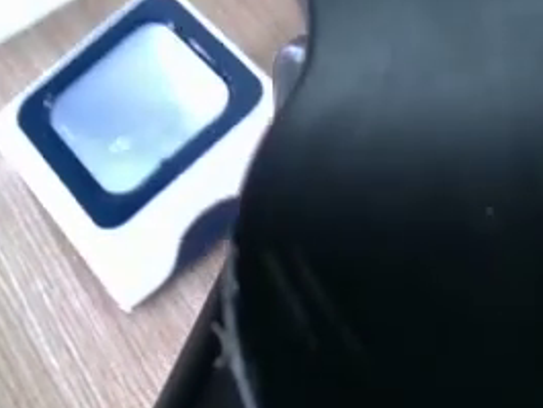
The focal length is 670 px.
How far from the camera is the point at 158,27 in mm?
309

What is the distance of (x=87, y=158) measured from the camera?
0.291 m

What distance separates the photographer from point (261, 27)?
38.6cm

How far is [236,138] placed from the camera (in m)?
0.281

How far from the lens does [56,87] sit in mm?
313

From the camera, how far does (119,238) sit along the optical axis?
0.277m

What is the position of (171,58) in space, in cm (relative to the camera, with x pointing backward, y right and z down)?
(-30.1, -4.2, -6.2)

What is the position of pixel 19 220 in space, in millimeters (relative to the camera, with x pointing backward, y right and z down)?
(-352, -126, 9)

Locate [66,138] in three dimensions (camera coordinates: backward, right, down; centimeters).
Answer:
(-29.8, -8.6, -2.7)

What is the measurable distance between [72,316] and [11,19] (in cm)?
17.3

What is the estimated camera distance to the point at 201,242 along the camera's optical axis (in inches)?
12.37

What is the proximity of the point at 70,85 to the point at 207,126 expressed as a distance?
0.071m

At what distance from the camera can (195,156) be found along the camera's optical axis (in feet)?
0.916

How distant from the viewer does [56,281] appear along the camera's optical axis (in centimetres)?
33.1
